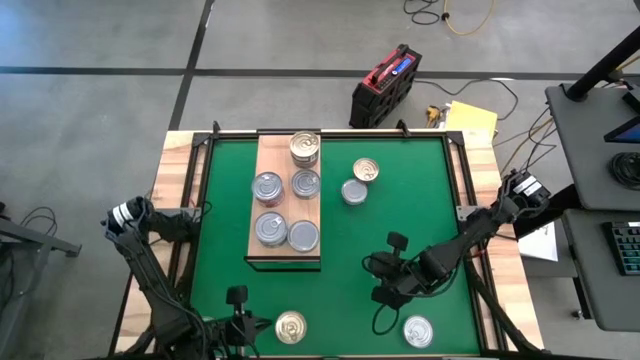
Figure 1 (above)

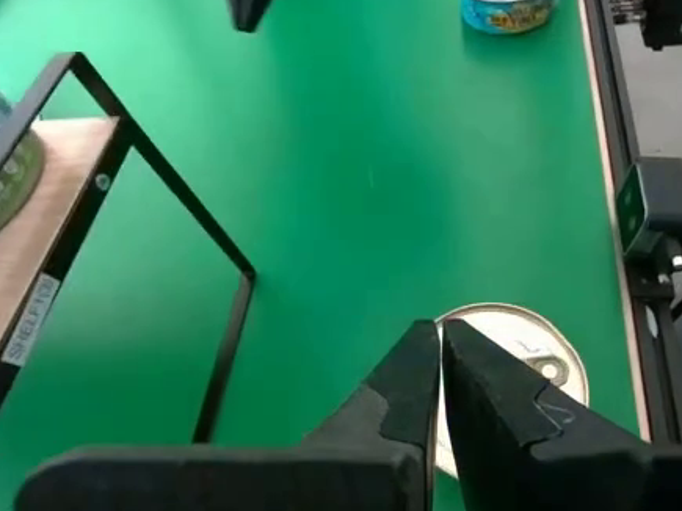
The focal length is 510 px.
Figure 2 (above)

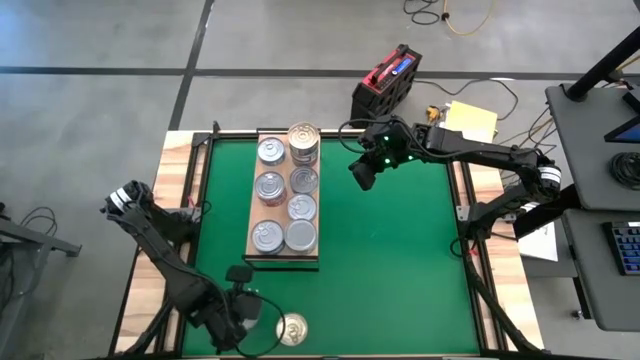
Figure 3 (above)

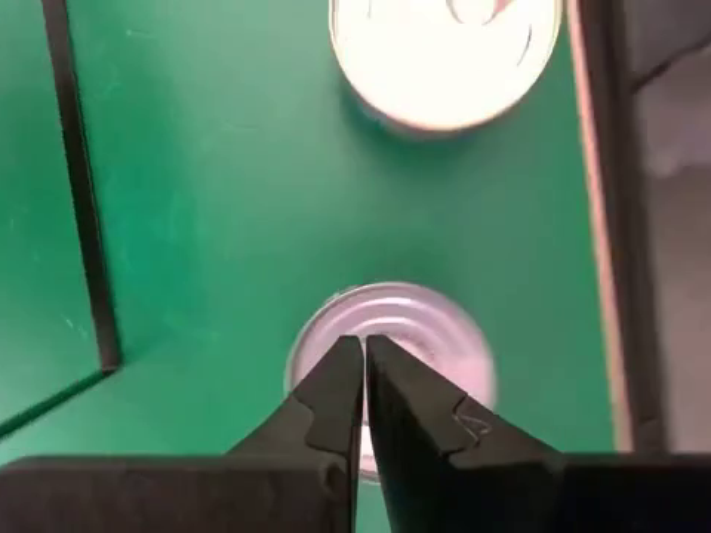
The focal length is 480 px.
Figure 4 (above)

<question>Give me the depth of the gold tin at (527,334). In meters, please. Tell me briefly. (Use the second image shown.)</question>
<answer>Roughly 0.239 metres from the viewpoint.</answer>
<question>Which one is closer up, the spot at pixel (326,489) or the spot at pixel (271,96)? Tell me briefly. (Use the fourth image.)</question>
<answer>Going with the spot at pixel (326,489).</answer>
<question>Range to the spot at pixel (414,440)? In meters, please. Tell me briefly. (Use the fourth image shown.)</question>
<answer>It's about 0.070 metres away.</answer>
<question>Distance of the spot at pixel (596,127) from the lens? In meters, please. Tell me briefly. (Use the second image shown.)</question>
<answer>The spot at pixel (596,127) sits about 0.345 metres away.</answer>
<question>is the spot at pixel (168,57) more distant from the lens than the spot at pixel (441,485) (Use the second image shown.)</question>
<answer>yep</answer>
